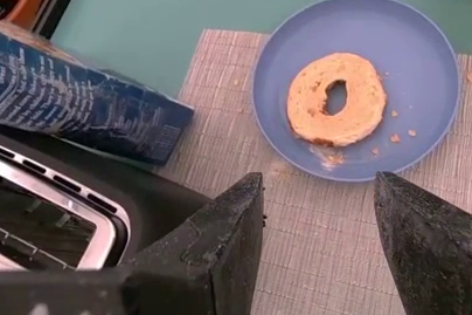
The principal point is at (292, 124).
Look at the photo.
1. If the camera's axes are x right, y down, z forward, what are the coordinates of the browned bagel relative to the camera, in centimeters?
[4.2, 0.6, 34.9]
